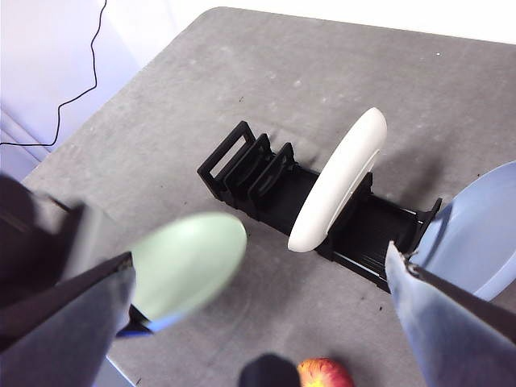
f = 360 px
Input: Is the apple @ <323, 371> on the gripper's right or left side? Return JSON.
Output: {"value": "right"}
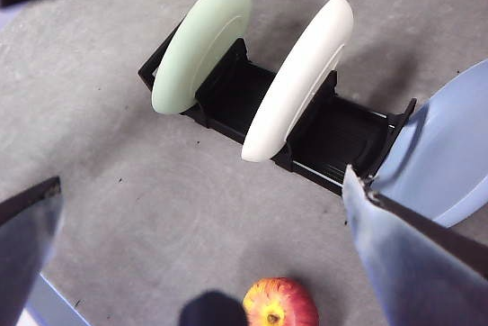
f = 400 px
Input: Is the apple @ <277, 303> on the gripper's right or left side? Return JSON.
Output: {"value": "right"}
